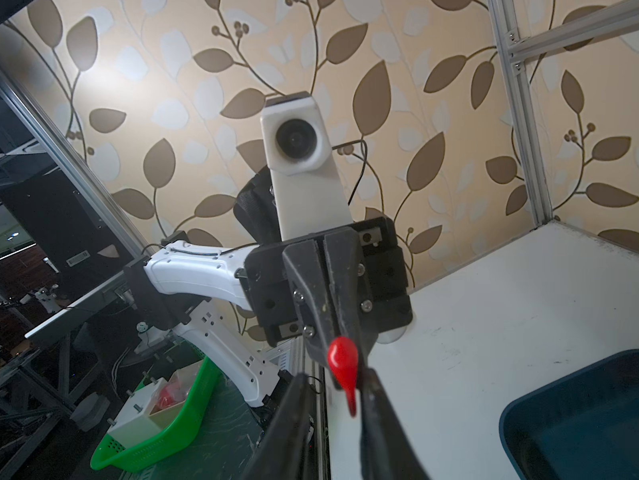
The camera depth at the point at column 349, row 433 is 0.528 meters.
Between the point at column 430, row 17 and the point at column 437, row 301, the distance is 0.628 meters.
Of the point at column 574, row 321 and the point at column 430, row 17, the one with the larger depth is the point at column 430, row 17.
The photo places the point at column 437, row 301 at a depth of 0.678 meters.
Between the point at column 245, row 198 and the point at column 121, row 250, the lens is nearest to the point at column 245, row 198.
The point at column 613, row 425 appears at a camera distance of 0.340 meters.
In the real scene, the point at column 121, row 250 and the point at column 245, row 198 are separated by 0.783 meters, point to point.
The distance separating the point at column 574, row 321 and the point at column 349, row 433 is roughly 0.460 meters.
